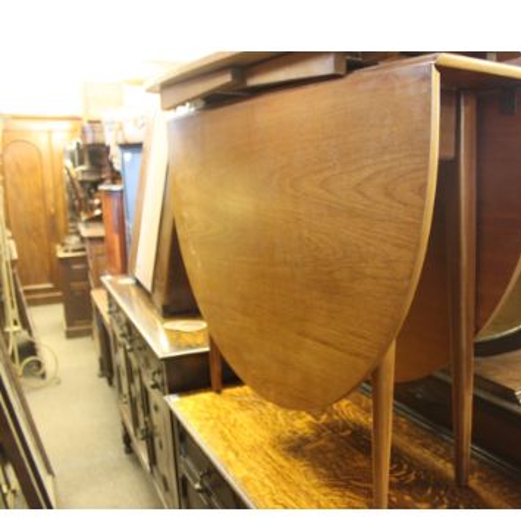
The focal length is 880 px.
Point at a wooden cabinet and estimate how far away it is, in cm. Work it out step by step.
Location: (150, 379)
Opposite edges: (129, 279), (168, 505)
Apparent size = √((168 - 129)² + (505 - 279)²) = 229 px
Actual size ≈ 71.2 cm
Depth = focal length × actual size / apparent size = 880 × 71.2 / 229 = 273.6 cm
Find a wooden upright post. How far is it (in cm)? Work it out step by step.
Location: (461, 282)
Opposite edges: (461, 485), (464, 94)
Apparent size = √((464 - 461)² + (485 - 94)²) = 391 px
Actual size ≈ 74.2 cm
Depth = focal length × actual size / apparent size = 880 × 74.2 / 391 = 167.0 cm
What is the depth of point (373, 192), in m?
1.459
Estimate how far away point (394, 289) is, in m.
1.453
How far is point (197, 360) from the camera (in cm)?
234.2
